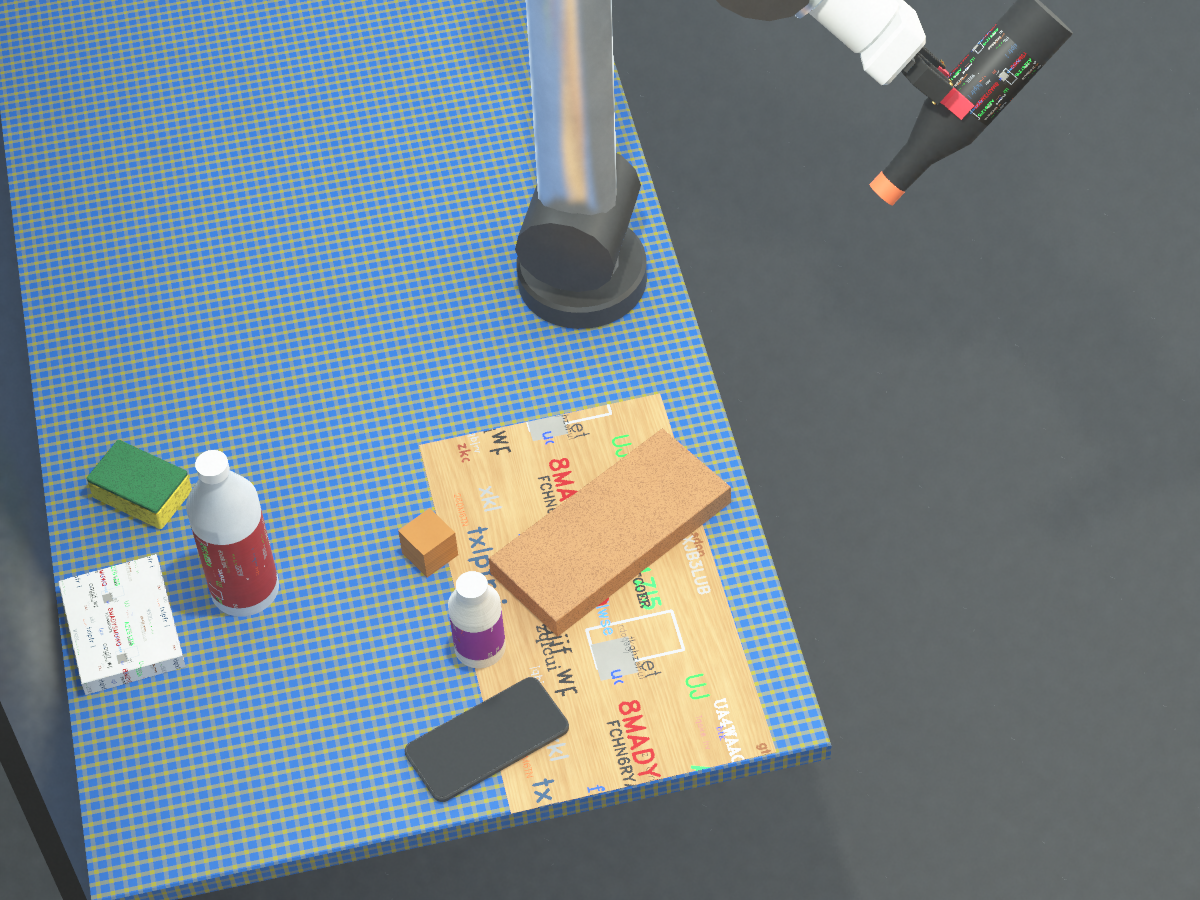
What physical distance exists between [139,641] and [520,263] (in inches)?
23.09

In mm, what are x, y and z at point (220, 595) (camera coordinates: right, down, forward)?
(-372, 143, 2515)

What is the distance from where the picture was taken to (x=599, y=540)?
8.336 ft

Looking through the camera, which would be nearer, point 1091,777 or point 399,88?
point 399,88

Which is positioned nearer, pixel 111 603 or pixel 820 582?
pixel 111 603

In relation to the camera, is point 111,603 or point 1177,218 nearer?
point 111,603

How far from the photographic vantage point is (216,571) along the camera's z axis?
2477mm

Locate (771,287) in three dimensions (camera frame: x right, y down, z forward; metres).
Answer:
(0.248, -0.235, 3.709)

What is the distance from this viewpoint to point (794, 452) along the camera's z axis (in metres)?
3.534

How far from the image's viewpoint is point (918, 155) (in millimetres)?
2422

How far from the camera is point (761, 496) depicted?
3492mm

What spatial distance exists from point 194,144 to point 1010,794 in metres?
1.281

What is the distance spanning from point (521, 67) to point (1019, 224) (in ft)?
3.502

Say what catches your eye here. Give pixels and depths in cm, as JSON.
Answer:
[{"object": "block", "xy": [428, 542], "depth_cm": 253.3}, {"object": "bottle", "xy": [982, 87], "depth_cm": 238.3}]

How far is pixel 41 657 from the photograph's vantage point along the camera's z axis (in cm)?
235.2

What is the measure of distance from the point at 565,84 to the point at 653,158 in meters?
1.397

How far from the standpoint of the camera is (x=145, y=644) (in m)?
2.496

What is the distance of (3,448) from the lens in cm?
238.0
